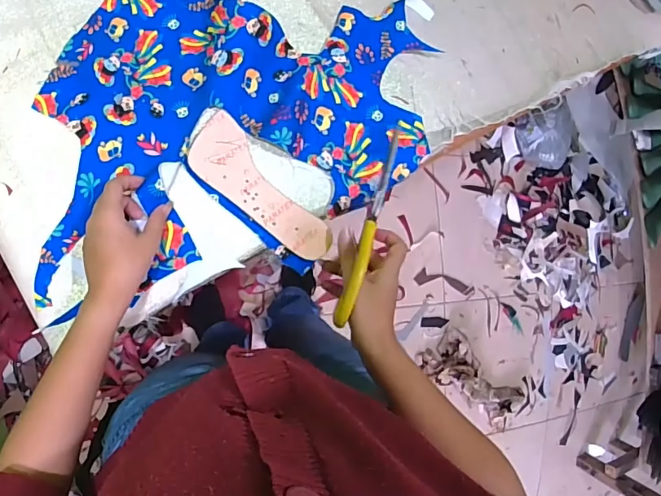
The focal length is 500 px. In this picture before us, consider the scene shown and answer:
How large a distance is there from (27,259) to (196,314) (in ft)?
2.48

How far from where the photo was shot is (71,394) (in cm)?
33.5

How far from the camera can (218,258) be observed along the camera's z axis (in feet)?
1.58

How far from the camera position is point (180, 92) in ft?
1.59

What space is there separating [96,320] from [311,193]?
0.817 feet

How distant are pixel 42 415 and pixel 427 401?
1.043 ft

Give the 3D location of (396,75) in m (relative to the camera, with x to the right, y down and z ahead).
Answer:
(0.083, -0.195, 0.553)

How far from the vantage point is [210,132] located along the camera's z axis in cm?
48.8

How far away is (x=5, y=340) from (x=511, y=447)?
146.9 centimetres

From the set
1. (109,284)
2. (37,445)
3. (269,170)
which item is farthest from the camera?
(269,170)

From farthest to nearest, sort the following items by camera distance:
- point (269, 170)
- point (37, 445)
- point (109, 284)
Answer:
point (269, 170) > point (109, 284) > point (37, 445)

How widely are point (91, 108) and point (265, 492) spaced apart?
1.352ft

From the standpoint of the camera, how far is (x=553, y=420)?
4.676ft

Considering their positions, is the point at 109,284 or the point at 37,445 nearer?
the point at 37,445

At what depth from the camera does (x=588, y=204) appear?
144.4 centimetres

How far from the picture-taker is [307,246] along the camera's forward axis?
50.0 centimetres

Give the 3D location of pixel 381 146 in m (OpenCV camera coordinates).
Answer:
(0.057, -0.107, 0.530)

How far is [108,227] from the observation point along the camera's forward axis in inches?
15.78

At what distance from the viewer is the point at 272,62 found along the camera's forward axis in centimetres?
50.8

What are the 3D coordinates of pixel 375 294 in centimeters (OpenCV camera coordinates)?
(4.2, 4.2, 46.4)

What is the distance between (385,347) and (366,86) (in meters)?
0.28
